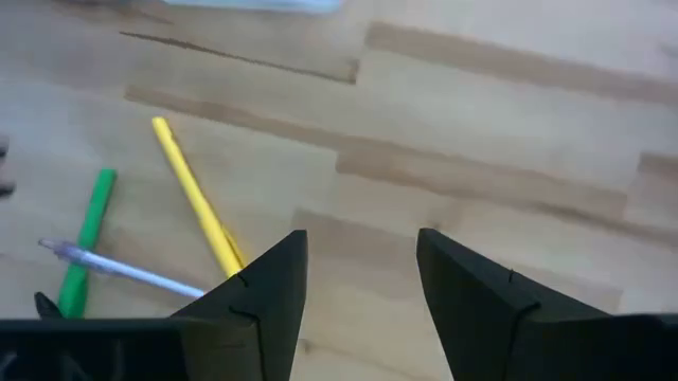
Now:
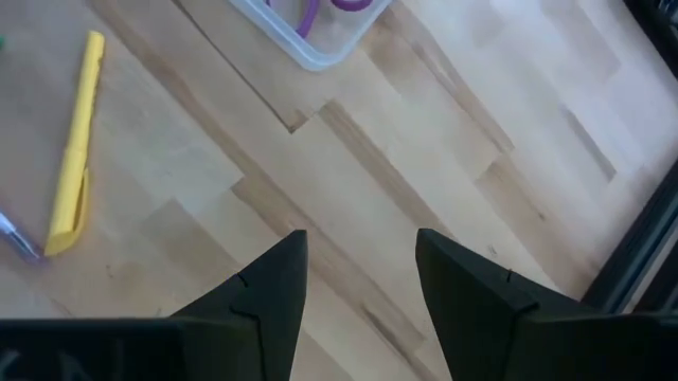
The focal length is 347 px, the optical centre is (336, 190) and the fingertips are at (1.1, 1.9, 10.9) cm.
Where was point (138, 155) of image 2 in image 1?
[247, 191]
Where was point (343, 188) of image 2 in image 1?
[438, 101]
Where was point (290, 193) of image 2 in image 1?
[390, 139]
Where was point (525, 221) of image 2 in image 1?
out of view
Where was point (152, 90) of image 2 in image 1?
[218, 131]
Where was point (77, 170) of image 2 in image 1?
[217, 231]
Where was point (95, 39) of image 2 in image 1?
[159, 123]
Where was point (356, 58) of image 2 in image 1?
out of view
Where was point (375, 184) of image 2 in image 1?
[468, 74]
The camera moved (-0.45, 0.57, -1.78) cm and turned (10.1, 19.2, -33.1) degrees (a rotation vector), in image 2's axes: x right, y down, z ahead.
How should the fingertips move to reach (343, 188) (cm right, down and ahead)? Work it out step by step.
Match in image 1: (438, 101)
Lens distortion: small
Corrected for the turn = (438, 101) rotated by (-10.1, -19.2, 33.1) degrees = (337, 197)
Shift in y = 197 - 188 = 9 px, too small to triangulate
Estimated depth: about 25.8 cm
Right of the camera = (x - centre x) * depth / focal length = (343 - 336) * 25.8 / 347 = 0.5 cm
Down from the camera = (y - centre y) * depth / focal length = (188 - 190) * 25.8 / 347 = -0.1 cm
From the fingertips = (right, down, depth) - fingertips = (0.5, -0.1, 25.8) - (1.1, 1.9, 10.9) = (-0.6, -2.0, 14.9) cm
Between the fingers? no
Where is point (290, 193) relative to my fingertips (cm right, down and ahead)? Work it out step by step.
Match in image 1: (390, 139)
Lens distortion: small
Corrected for the turn = (390, 139) rotated by (-10.1, -19.2, 33.1) degrees = (280, 202)
Shift in x = 280 - 290 = -10 px
Pixels from centre = 280 - 336 = -56 px
Depth = (focal length * move right - pixels from centre * move ahead) / shift = (347 * (-0.45) - (-56) * (-1.78)) / (-10) = (-156.15 - 99.68) / (-10) = -255.83 / (-10) = 25.6 cm
Right of the camera = (x - centre x) * depth / focal length = (290 - 336) * 25.6 / 347 = -3.4 cm
Down from the camera = (y - centre y) * depth / focal length = (193 - 190) * 25.6 / 347 = 0.2 cm
From the fingertips = (right, down, depth) - fingertips = (-3.4, 0.2, 25.6) - (1.1, 1.9, 10.9) = (-4.5, -1.7, 14.7) cm
Between the fingers? no
